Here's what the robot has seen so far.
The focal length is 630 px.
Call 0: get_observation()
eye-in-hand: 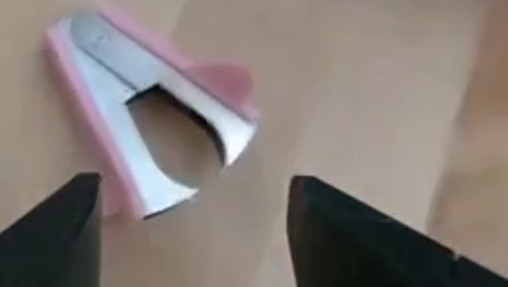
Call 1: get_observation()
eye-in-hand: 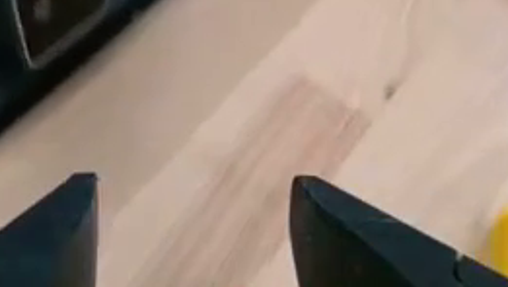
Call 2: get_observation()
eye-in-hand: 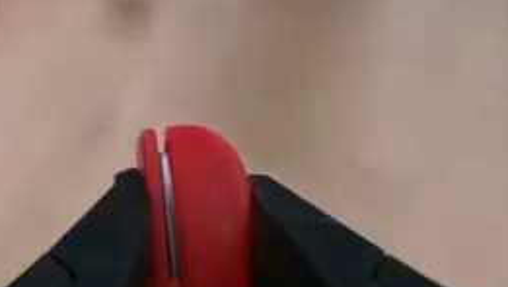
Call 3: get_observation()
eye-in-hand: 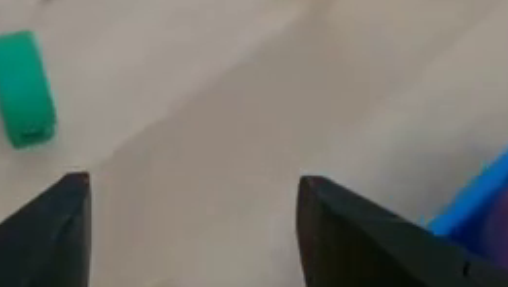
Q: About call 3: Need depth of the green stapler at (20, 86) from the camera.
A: Measured from the camera, the green stapler at (20, 86) is 7.9 inches away.
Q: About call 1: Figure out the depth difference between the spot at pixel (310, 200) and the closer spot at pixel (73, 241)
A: Depth-wise, the spot at pixel (310, 200) exceeds the spot at pixel (73, 241) by 0.8 inches.
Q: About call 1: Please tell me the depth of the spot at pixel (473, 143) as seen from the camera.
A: Looking through the camera, the spot at pixel (473, 143) is about 9.7 inches away.
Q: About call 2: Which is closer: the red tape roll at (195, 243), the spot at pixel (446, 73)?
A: In the depth comparison of the red tape roll at (195, 243) and the spot at pixel (446, 73), the closer one is the red tape roll at (195, 243).
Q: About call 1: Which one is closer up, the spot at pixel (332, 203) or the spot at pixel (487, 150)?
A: Checking the spot at pixel (332, 203) against the spot at pixel (487, 150), the one with less depth is the spot at pixel (332, 203).
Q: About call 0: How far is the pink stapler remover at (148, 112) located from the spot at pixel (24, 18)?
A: The pink stapler remover at (148, 112) and the spot at pixel (24, 18) are 1.6 inches apart.
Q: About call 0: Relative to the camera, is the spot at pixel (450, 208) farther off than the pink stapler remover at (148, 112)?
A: Yes
